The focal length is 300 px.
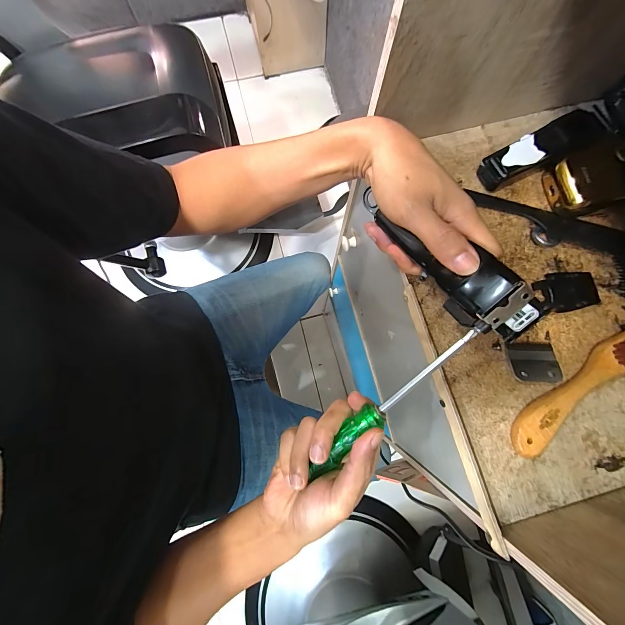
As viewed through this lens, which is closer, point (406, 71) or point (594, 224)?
point (406, 71)

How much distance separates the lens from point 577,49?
0.26 metres

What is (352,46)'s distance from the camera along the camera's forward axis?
3.486ft

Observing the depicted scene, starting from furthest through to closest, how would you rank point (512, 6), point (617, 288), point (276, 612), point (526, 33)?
point (276, 612) > point (617, 288) > point (526, 33) > point (512, 6)

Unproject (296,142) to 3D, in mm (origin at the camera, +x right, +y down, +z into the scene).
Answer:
(-15, -162, 280)

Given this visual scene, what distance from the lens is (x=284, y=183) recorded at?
0.993ft

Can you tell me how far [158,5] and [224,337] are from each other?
1.68m

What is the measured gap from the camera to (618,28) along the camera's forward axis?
0.25 m

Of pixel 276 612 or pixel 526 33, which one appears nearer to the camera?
pixel 526 33

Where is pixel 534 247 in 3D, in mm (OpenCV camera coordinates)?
(227, -67, 303)

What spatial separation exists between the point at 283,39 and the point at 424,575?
1985 millimetres

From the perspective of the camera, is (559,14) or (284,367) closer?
(559,14)

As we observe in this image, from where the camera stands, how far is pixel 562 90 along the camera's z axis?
30.4cm

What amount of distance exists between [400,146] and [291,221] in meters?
0.87

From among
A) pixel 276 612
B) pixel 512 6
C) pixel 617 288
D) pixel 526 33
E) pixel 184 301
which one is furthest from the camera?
pixel 276 612

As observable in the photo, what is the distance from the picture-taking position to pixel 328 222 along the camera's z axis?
1257 mm

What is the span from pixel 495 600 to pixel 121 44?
1.92 meters

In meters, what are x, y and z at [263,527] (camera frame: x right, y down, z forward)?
(-0.046, 0.200, 0.276)

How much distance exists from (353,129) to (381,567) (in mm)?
1177

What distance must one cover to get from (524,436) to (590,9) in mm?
342

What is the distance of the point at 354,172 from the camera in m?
0.28

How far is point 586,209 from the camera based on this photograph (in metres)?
0.29

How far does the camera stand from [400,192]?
0.23 meters
